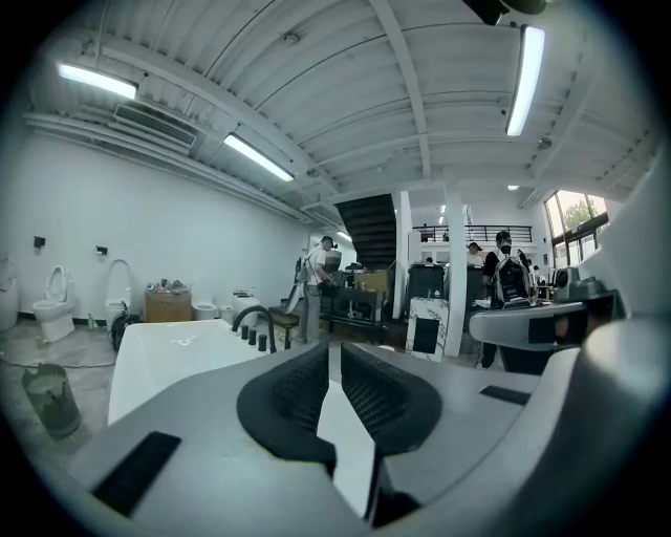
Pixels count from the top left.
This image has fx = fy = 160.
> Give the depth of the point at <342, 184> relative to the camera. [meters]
4.05 m.
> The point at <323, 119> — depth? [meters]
2.03 m.
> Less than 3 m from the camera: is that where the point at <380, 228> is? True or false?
False.
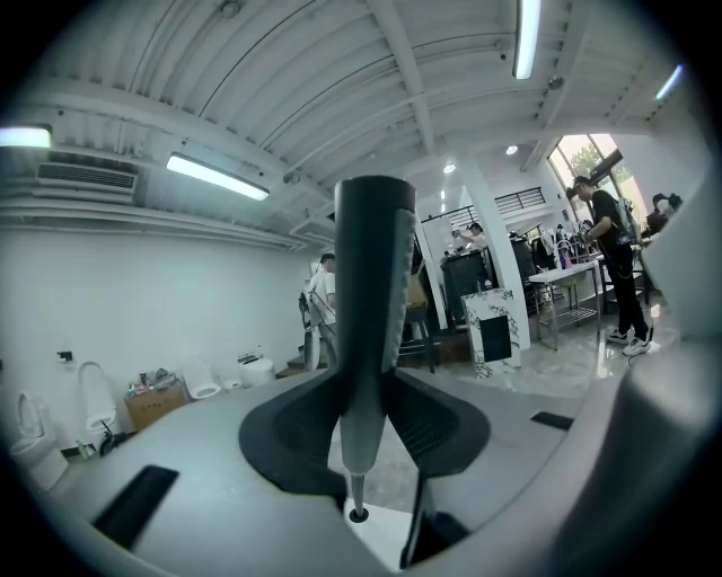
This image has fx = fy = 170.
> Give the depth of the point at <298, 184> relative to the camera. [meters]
2.62 m.
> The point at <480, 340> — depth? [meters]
1.85 m.
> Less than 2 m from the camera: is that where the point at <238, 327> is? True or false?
False.
